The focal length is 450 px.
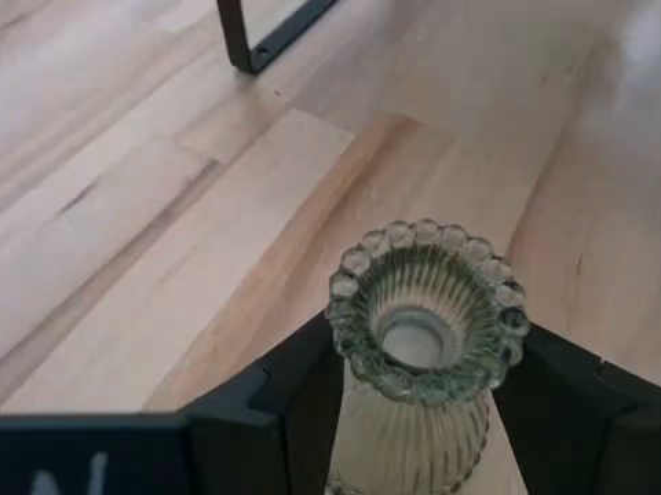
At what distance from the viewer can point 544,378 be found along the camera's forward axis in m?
0.07

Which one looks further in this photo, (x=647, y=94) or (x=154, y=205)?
(x=647, y=94)

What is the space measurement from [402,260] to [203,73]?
0.703 ft

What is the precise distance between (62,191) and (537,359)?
217mm

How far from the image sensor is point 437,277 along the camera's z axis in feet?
0.30

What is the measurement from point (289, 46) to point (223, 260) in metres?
0.15

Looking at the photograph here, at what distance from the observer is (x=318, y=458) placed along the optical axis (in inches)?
3.09

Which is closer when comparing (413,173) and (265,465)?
(265,465)

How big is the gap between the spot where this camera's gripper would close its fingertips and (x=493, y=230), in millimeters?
110

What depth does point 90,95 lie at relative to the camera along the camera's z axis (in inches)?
9.87

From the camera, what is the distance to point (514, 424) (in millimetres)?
84

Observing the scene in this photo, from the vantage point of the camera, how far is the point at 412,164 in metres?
0.22

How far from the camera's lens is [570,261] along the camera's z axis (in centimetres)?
18.9

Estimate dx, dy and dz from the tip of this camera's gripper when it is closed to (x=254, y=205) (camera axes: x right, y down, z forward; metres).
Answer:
(-0.056, -0.039, 0.102)

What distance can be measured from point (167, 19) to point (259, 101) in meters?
0.10

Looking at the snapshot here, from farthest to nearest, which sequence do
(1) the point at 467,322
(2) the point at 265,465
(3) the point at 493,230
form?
(3) the point at 493,230 > (1) the point at 467,322 > (2) the point at 265,465

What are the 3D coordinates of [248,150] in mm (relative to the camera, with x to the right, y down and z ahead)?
(-40, -48, 228)

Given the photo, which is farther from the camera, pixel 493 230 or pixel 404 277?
pixel 493 230

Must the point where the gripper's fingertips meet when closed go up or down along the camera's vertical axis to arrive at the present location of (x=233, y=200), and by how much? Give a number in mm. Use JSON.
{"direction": "up", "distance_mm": 42}

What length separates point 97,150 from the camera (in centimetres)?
22.9

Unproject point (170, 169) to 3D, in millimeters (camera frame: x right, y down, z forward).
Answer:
(-76, -37, 222)

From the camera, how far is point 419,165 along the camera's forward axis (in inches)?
8.69

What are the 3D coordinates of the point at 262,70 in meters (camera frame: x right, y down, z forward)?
(-0.038, -0.101, 0.260)

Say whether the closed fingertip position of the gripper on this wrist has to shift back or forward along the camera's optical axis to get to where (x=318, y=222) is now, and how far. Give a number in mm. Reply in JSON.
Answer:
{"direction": "forward", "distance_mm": 96}

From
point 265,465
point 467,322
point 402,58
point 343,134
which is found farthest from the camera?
point 402,58
